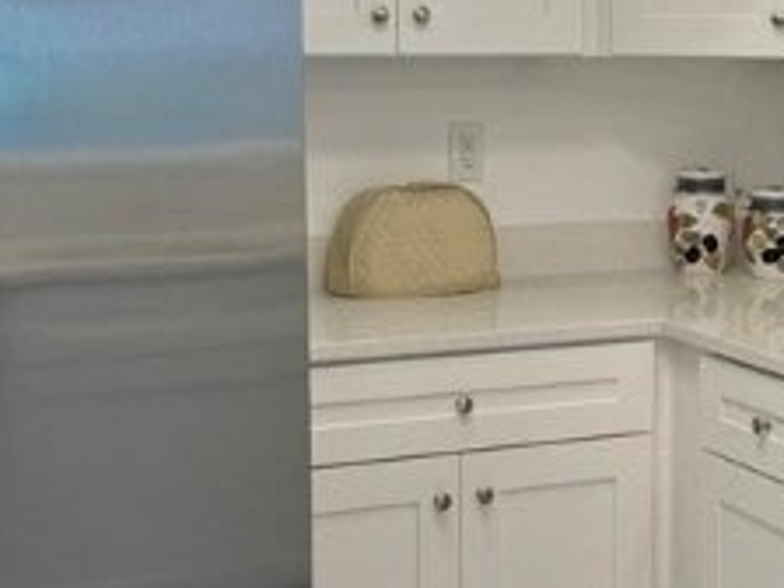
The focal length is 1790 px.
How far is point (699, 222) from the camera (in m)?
3.73
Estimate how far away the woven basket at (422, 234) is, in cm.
345.7
